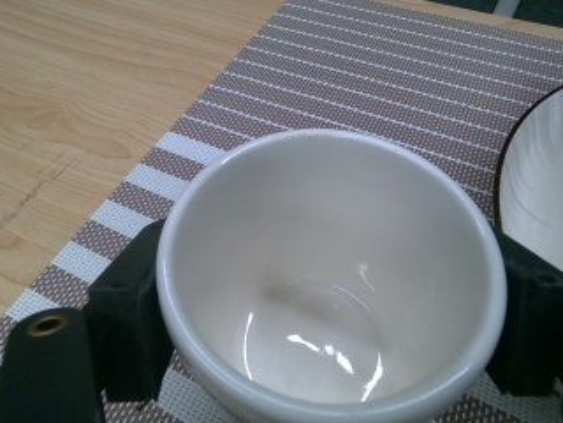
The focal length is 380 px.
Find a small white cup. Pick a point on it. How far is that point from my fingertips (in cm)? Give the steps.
Where the fingertips would meet: pixel (312, 233), depth ≈ 11.2 cm
Small white cup: pixel (324, 272), depth ≈ 11.4 cm
Ahead = object depth - fingertip depth = 11.4 - 11.2 = 0.2 cm
Right of the fingertips ≈ 0.4 cm
Down from the fingertips ≈ 1.2 cm
Distance = √(ahead² + right² + down²) = √(0.2² + 0.4² + 1.2²) = 1.3 cm
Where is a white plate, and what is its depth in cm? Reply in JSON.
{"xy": [544, 189], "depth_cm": 14.5}
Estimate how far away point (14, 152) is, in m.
0.184
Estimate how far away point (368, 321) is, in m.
0.106
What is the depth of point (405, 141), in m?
0.178
